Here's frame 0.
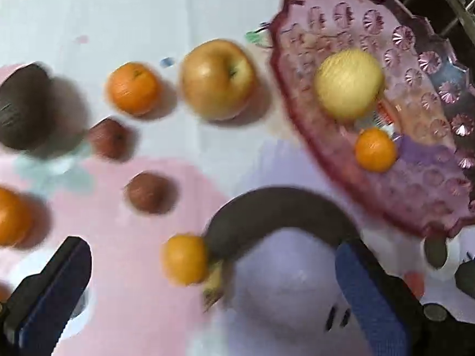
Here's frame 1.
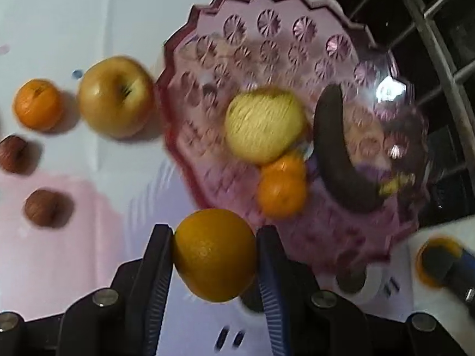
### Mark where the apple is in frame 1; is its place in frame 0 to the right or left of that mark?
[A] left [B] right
B

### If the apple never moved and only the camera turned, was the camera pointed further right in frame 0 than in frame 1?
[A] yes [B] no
B

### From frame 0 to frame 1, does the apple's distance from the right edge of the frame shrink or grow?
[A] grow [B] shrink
A

